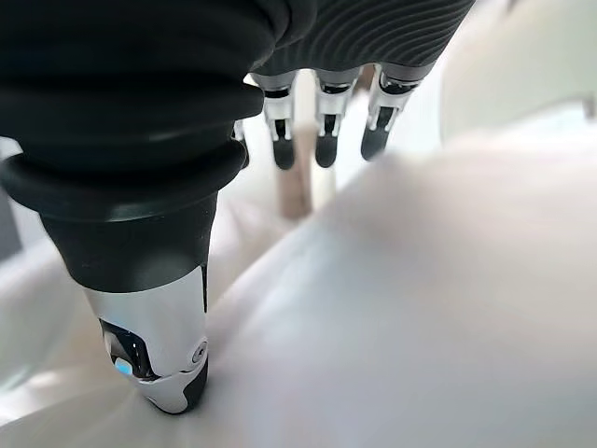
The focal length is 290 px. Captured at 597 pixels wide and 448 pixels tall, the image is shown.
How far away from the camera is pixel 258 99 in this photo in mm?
65

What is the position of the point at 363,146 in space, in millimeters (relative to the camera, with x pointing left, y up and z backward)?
(-45, 54, -173)

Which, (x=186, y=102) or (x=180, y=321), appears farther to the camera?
(x=180, y=321)

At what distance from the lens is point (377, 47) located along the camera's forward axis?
9.2 centimetres

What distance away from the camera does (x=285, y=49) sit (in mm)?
86

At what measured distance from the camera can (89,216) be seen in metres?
0.046

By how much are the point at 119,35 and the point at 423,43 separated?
92mm

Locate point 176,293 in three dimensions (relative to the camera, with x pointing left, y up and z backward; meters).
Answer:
(0.024, -0.012, -0.064)

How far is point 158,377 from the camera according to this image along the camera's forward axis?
0.249ft

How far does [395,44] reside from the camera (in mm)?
92

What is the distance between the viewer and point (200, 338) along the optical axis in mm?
77

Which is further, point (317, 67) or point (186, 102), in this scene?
point (317, 67)

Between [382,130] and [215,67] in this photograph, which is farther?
[382,130]

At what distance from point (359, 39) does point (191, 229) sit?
75 mm

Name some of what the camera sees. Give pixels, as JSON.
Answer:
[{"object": "white garment", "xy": [420, 309]}]

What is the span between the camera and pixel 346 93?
0.142 metres

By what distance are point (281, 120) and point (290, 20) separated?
0.288 feet

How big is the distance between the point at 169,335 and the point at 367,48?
3.94 inches
